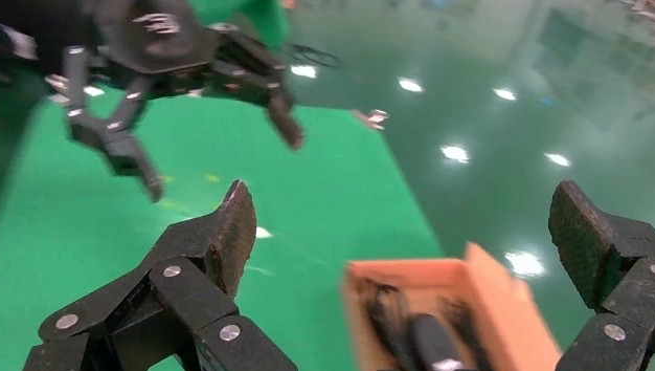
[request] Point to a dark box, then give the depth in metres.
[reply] I can't spot any dark box.
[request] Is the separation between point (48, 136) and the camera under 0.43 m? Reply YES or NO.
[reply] NO
